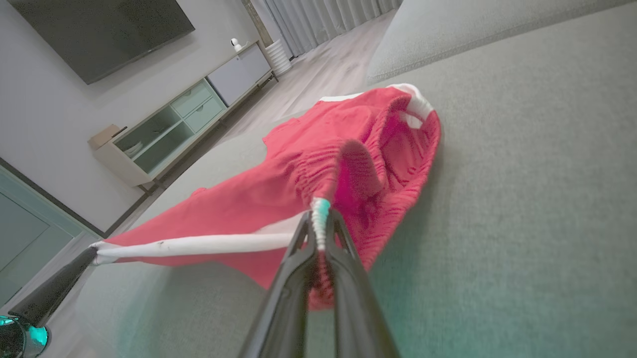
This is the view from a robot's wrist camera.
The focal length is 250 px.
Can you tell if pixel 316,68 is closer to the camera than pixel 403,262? No
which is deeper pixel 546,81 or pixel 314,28 Pixel 314,28
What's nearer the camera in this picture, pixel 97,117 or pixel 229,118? Pixel 97,117
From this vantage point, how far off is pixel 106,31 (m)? About 1.79 m
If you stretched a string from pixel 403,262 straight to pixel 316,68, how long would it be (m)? About 2.75 m
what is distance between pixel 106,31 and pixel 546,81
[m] About 2.70 m
